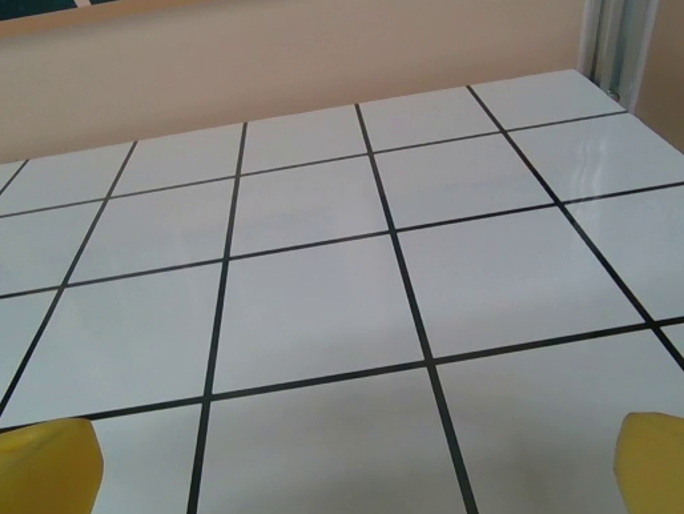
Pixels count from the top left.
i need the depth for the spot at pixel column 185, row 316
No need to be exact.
0.28 metres

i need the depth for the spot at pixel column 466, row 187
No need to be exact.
0.34 metres

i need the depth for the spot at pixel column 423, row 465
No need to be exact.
0.19 metres

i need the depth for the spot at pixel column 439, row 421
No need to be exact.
0.21 metres

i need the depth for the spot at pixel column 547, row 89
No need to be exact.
0.43 metres

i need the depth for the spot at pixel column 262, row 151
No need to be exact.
0.42 metres

